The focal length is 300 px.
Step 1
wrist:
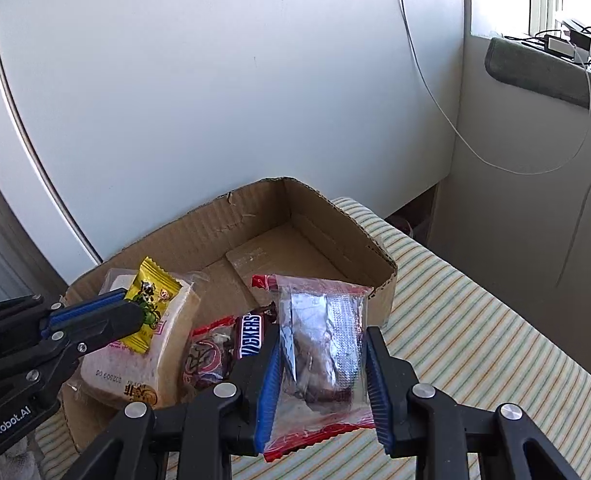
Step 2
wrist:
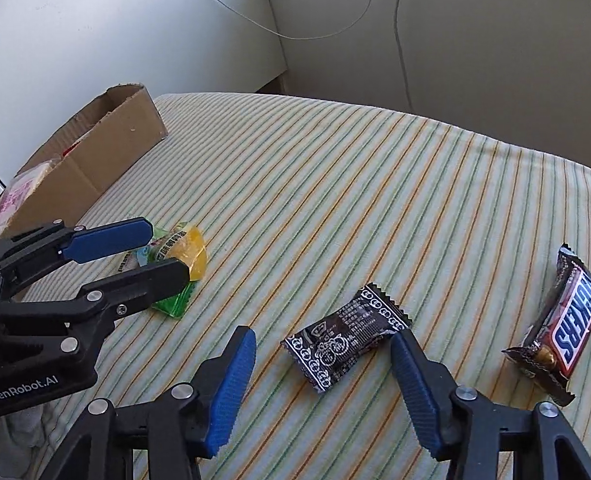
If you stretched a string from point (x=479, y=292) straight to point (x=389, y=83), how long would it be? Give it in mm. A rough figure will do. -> Estimated: 523 mm.
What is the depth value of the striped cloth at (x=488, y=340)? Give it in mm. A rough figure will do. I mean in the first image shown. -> Its depth is about 188 mm.
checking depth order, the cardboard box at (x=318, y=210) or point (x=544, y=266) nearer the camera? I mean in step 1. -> Going with the cardboard box at (x=318, y=210).
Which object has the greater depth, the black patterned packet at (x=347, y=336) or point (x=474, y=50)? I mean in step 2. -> The more distant is point (x=474, y=50).
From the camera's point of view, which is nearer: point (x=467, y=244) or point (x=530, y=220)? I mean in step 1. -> Point (x=530, y=220), I think.
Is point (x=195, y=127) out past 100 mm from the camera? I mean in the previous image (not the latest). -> Yep.
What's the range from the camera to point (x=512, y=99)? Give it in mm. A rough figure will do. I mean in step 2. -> Somewhere near 368 mm.
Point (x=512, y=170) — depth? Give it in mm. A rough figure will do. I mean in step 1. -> I'd estimate 423 mm.
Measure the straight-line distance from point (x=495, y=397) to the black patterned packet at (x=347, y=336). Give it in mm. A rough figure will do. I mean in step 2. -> Estimated: 70 mm.
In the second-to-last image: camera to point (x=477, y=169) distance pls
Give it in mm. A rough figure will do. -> Close to 495 mm.
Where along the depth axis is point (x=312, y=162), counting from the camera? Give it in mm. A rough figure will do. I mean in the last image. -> 195 mm.
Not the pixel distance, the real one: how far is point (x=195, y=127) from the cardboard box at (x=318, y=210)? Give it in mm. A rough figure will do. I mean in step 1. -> ~134 mm
